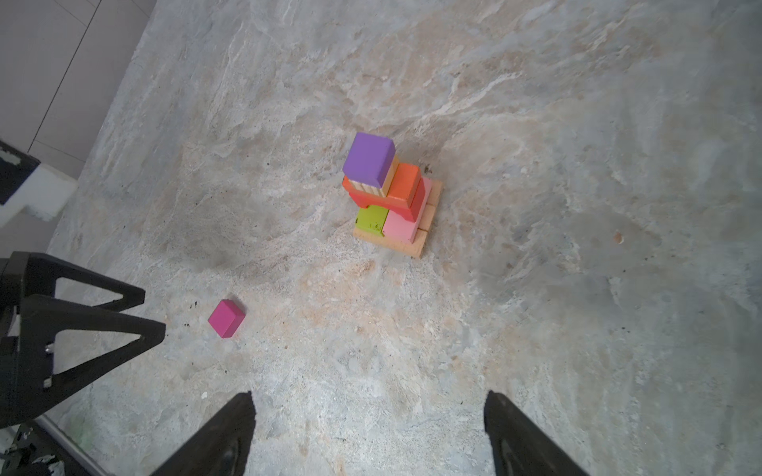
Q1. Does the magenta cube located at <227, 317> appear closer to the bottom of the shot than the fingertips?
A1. no

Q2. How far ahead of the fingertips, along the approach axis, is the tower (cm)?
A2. 15.9

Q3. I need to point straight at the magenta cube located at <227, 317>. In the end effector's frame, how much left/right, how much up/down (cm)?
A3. 15.8 left, 10.9 down

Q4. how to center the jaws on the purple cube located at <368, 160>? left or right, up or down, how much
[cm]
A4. 0.3 right, 5.8 up

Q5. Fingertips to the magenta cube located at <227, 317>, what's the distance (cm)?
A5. 26.6

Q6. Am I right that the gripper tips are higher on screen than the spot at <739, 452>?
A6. yes

